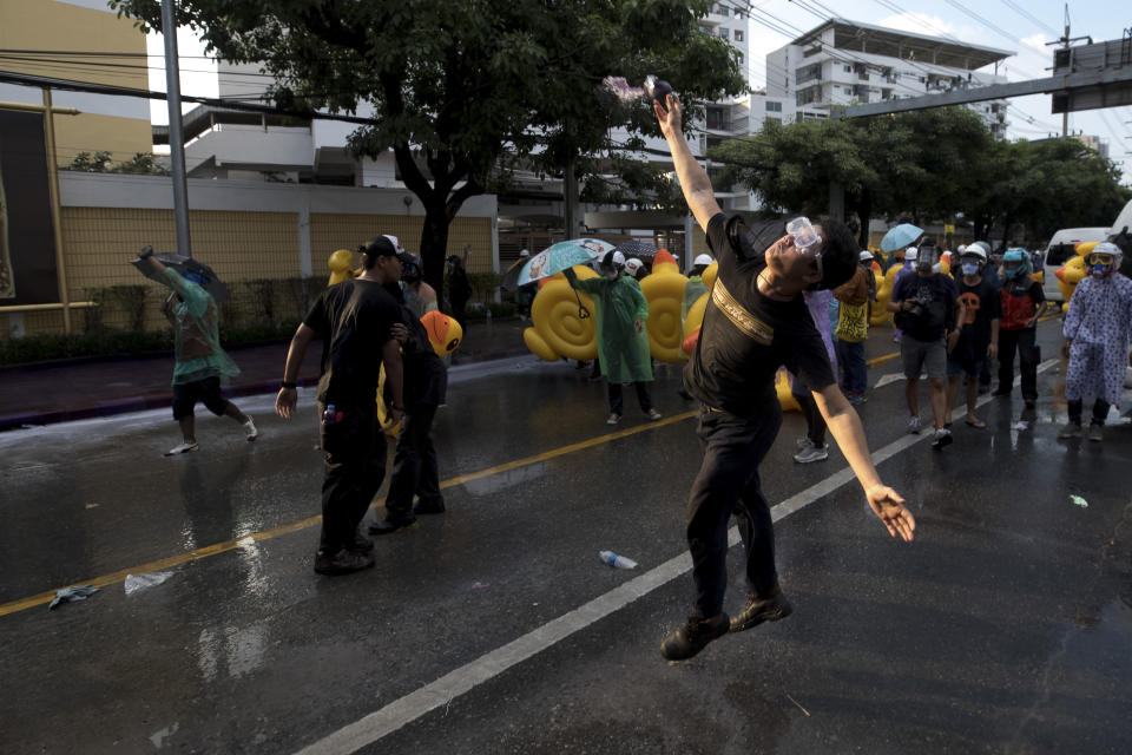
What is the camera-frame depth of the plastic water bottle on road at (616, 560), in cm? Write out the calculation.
Opposite edges: (599, 552), (636, 567)
Real size parallel to the image plane ≈ 21.4 cm
Apparent size = √((636 − 599)² + (567 − 552)²) = 40 px
Focal length ≈ 810 px
Distance = focal length × real size ÷ apparent size = 810 × 21.4 ÷ 40 = 433.4 cm
